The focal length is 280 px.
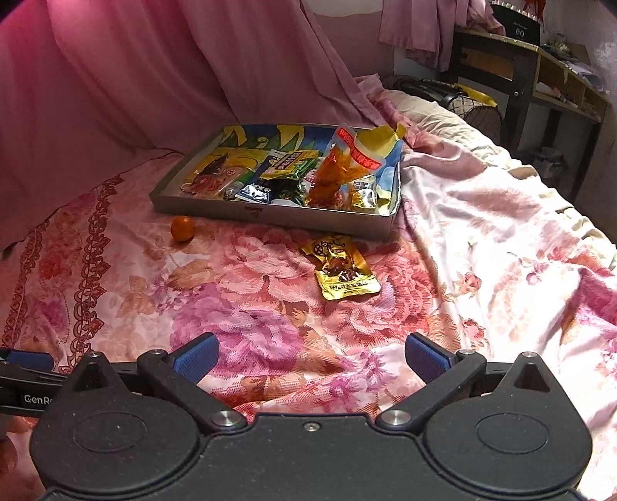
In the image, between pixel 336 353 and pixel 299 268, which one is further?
pixel 299 268

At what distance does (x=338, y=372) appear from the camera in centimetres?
23.6

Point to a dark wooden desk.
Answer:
[539, 68]

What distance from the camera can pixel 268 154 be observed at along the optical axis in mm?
463

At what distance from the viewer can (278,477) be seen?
4.0 cm

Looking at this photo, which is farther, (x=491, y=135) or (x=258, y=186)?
(x=491, y=135)

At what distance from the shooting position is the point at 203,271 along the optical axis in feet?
1.067

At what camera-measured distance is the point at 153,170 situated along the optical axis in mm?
505

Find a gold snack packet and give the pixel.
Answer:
(345, 267)

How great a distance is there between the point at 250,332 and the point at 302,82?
0.603 meters

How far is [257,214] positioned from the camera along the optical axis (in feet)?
1.192

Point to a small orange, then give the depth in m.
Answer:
(182, 228), 0.350 m

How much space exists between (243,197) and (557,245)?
1.455ft

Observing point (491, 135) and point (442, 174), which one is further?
point (491, 135)

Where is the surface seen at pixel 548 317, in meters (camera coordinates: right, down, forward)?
(0.268, 0.060, 0.240)

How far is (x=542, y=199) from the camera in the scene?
0.331 metres

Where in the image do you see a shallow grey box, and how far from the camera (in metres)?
(215, 206), 0.369 metres

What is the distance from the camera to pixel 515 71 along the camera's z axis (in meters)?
0.530

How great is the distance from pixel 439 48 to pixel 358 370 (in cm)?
99.6

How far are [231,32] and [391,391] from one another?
71.7 cm

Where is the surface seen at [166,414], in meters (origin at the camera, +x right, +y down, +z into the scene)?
(-0.033, 0.034, 0.052)
